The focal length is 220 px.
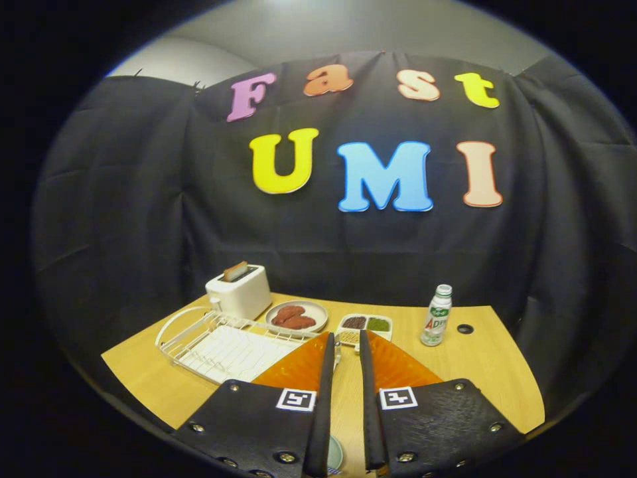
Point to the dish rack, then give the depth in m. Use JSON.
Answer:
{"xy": [217, 344], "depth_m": 0.492}

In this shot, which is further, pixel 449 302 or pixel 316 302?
pixel 316 302

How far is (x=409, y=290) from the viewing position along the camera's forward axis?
77.8 centimetres

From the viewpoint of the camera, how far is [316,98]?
73.6cm

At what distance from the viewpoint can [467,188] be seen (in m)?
0.641

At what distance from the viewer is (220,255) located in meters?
0.975

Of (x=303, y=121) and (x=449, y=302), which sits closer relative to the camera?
(x=449, y=302)

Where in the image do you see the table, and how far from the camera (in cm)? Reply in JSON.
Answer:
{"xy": [484, 372], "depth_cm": 29.3}

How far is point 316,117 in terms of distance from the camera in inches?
29.63

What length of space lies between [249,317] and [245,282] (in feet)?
0.425

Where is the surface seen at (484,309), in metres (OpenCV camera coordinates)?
(0.581, 0.286, 0.570)

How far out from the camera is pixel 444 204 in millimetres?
683

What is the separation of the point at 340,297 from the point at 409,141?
75.4 centimetres

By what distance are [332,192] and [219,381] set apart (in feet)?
2.533

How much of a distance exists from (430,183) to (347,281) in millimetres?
536

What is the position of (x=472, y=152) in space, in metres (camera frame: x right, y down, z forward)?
(0.561, -0.389, 0.604)

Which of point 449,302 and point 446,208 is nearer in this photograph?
point 449,302

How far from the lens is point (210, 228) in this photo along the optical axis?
3.163ft

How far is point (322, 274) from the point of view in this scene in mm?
869
